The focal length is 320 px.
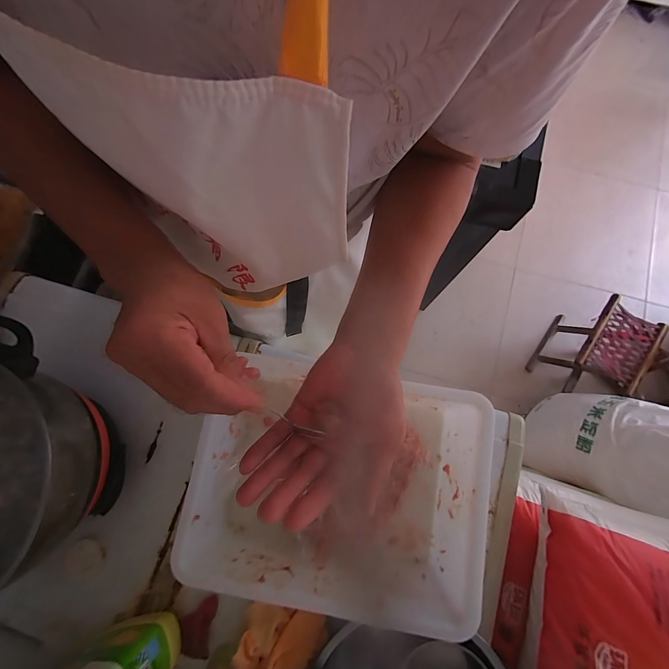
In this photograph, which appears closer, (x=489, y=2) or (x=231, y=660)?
(x=489, y=2)

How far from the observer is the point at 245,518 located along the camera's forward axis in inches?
20.10

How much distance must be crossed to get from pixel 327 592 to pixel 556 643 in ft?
1.067

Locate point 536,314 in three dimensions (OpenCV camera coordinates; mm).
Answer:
(966, -94, 1514)

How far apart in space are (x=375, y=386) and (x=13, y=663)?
27.50 inches

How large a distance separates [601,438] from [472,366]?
57.6 cm

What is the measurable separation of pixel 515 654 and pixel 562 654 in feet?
0.464

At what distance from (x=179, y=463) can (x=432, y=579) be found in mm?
424

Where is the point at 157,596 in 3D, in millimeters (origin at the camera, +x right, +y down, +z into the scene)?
(-271, 401, 484)

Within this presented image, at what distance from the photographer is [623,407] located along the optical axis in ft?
3.345

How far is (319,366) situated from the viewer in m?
0.298

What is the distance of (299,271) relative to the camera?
10.82 inches

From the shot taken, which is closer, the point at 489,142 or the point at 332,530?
the point at 489,142

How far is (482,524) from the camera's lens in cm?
38.7

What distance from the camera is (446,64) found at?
7.39 inches

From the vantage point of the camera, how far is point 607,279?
1.515m

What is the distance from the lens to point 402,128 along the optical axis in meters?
0.228

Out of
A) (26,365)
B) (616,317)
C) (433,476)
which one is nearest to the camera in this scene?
(26,365)

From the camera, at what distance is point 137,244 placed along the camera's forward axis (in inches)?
9.76

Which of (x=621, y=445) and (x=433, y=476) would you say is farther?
(x=621, y=445)

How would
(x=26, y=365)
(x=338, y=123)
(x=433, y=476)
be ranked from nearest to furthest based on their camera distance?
1. (x=338, y=123)
2. (x=26, y=365)
3. (x=433, y=476)

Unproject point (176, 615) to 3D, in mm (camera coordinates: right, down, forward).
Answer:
(-232, 411, 462)

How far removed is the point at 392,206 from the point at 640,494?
3.637 ft
